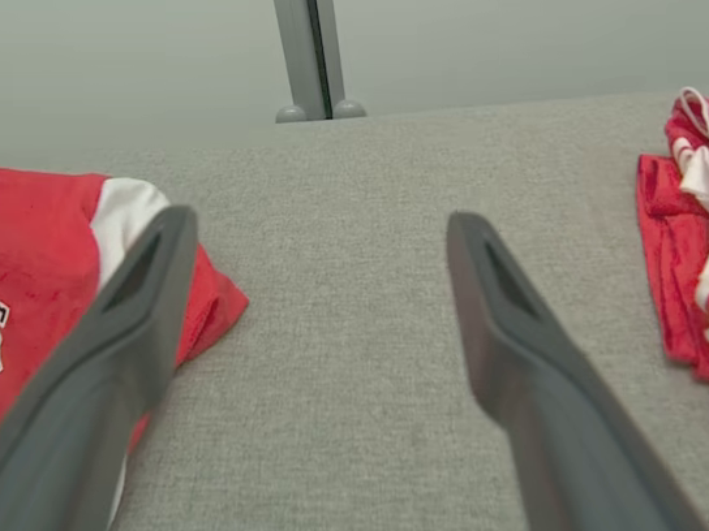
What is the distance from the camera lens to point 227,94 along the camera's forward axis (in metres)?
0.745

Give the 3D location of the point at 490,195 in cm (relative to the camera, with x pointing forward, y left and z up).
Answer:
(34.4, -7.3, 3.9)

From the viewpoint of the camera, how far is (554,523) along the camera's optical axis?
2.71 inches

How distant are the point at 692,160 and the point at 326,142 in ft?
0.723

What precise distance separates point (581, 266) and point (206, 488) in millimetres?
183

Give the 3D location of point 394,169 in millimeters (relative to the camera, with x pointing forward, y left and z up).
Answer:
(379, -24, 58)

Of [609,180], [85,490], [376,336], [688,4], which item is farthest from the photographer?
[688,4]

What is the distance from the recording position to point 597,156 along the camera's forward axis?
1.204 ft

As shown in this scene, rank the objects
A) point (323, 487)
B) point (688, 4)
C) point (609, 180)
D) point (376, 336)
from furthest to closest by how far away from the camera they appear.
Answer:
point (688, 4) → point (609, 180) → point (376, 336) → point (323, 487)

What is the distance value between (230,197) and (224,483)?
0.609 feet

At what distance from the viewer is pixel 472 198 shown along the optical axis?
0.343 meters

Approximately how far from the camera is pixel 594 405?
73 millimetres

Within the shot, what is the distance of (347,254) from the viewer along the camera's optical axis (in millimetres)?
314

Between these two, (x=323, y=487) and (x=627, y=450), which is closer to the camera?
(x=627, y=450)

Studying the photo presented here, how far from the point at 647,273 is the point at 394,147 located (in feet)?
0.583

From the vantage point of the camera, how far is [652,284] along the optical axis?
27.7 cm

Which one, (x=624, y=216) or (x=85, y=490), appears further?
(x=624, y=216)

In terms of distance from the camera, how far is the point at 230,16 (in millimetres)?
683

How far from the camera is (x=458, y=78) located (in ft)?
2.350

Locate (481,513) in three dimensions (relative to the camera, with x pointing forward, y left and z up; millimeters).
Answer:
(213, -40, -78)

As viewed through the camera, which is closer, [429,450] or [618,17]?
[429,450]

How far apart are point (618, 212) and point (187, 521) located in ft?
0.786

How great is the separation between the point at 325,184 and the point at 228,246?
2.94 inches
